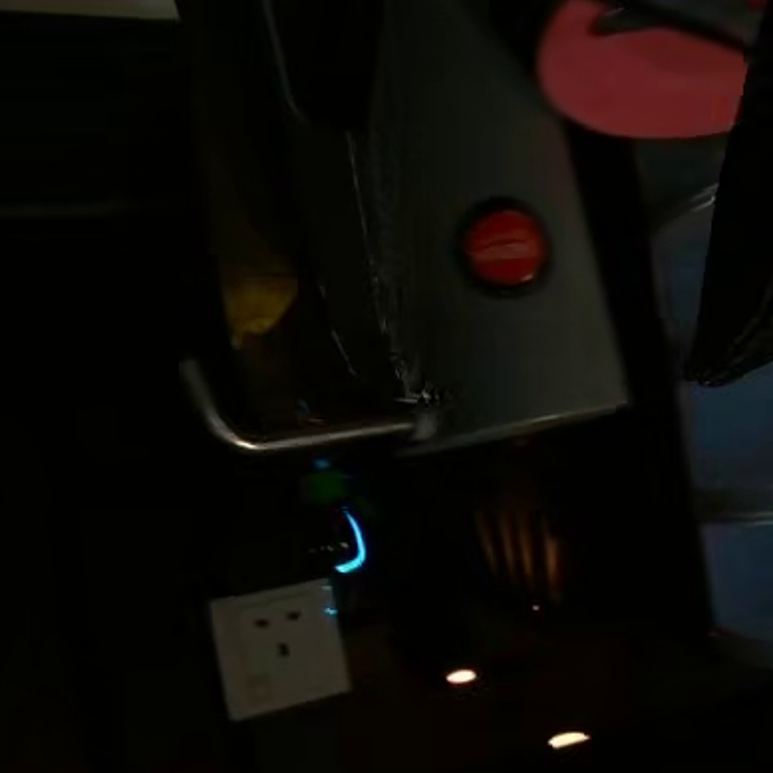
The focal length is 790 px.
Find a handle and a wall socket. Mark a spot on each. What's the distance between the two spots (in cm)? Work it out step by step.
Handle: pixel (416, 426), depth ≈ 37.5 cm
Wall socket: pixel (279, 644), depth ≈ 52.9 cm
Gap across the image ≈ 17.2 cm
Depth gap = 52.9 - 37.5 = 15.4 cm
Total distance = √(gap across the image² + depth gap²) = √(17.2² + 15.4²) = 23.1 cm
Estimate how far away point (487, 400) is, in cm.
37.0
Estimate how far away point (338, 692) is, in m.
0.540
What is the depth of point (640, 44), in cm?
35.8
